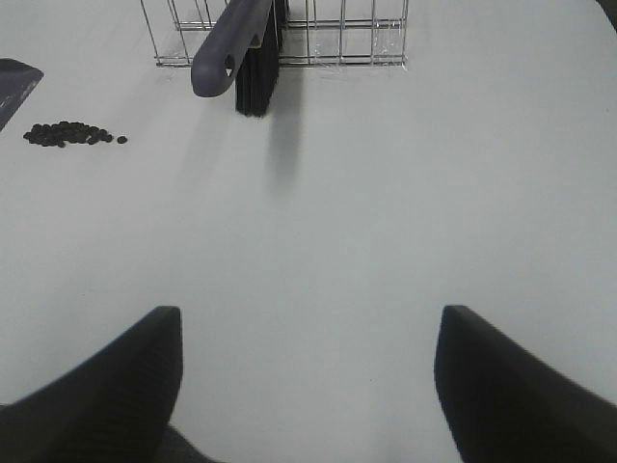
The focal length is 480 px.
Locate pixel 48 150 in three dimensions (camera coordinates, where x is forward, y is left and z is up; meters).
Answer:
(0.502, 0.268, 0.066)

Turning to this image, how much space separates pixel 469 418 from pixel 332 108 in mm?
449

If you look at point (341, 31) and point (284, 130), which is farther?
point (341, 31)

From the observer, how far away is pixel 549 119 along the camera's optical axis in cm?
49.3

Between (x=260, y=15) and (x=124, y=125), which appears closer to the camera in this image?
(x=260, y=15)

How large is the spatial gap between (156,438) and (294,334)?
0.869 ft

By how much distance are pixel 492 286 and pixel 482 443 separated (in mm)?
303

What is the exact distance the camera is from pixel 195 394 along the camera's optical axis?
1.115ft

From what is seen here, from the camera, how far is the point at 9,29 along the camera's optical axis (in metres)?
0.65

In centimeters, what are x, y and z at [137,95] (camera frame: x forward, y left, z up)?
(55.1, 19.5, 13.5)

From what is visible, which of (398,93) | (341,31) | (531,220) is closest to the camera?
(531,220)

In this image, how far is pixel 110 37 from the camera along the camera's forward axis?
0.63 meters

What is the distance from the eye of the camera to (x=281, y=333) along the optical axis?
364 mm

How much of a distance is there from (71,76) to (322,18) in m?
0.32

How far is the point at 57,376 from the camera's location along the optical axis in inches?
13.92

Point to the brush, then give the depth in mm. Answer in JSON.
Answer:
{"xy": [241, 44], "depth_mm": 383}

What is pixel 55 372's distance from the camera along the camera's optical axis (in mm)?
355

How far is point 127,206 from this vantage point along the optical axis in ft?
1.47
